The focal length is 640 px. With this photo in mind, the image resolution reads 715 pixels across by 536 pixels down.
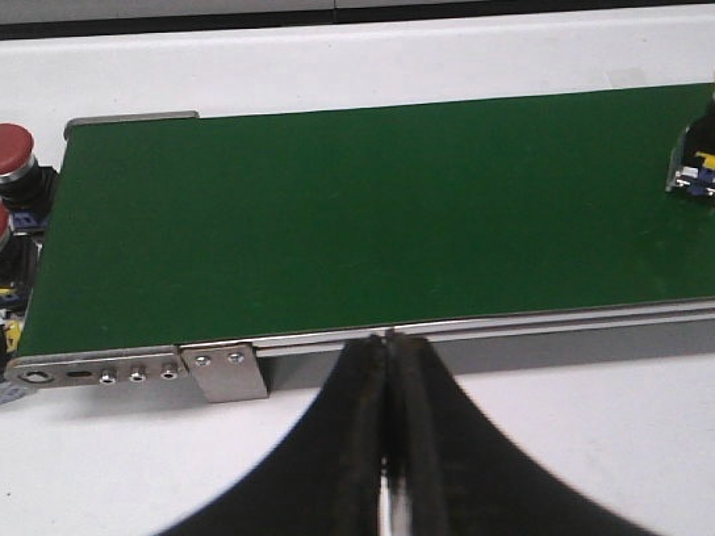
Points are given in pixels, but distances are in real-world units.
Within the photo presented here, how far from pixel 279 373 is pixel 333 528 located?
320 millimetres

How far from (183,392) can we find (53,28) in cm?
34.5

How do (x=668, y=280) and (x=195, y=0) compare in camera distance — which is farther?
(x=195, y=0)

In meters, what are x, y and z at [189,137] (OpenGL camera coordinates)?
(-0.098, 0.077, -0.381)

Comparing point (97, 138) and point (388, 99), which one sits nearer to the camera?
point (97, 138)

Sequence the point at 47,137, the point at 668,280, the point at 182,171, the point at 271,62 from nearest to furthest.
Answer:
the point at 668,280
the point at 182,171
the point at 47,137
the point at 271,62

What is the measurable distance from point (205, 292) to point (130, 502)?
0.379 ft

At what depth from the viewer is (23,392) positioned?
0.370 meters

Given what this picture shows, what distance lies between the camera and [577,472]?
0.345 meters

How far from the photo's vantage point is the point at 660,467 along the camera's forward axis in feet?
1.128

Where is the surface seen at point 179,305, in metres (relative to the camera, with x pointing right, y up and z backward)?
(-0.087, -0.018, -0.322)

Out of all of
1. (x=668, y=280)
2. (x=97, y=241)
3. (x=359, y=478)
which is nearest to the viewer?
(x=359, y=478)

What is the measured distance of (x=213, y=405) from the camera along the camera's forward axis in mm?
368

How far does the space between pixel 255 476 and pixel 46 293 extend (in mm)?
292

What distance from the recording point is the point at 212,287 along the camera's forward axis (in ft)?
1.074

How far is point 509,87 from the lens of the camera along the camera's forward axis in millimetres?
491

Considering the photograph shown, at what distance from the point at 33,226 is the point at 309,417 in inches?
14.97

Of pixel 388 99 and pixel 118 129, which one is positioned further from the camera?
pixel 388 99

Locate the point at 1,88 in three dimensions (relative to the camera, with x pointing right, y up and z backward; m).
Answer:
(-0.270, 0.137, -0.499)

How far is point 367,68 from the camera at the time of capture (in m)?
0.505

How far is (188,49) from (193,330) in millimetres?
297

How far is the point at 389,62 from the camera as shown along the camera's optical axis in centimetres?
50.9

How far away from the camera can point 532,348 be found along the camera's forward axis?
0.381 m
